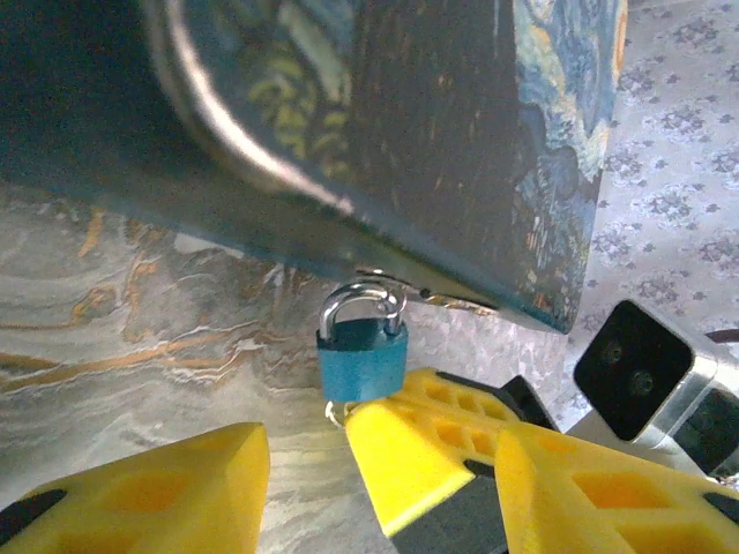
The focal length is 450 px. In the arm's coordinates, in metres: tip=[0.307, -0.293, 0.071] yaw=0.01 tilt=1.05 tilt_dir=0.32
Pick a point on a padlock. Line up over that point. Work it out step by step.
Padlock: at (360, 361)
Spot straight below the gripper: (205, 388)
Offset right in the picture ≈ 0.023 m
Offset up in the picture ≈ 0.007 m
Picture right, in the arm's axes = (cos(yaw), sin(yaw)) = (cos(0.01), sin(0.01)) = (1.000, 0.010)
Picture up, in the arm's axes = (-sin(yaw), cos(yaw)) = (-0.010, 1.000)
Move = offset right * picture right + offset up * picture up = 0.023 * (1.000, 0.010) + 0.007 * (-0.010, 1.000) = (0.023, 0.007) m
Target = tip + move = (0.307, -0.293) + (0.023, 0.007) = (0.330, -0.286) m
Distance to move = sqrt(0.023^2 + 0.007^2) = 0.024 m
Lined up to begin with (within 0.02 m)? 0.024 >= 0.02, so no
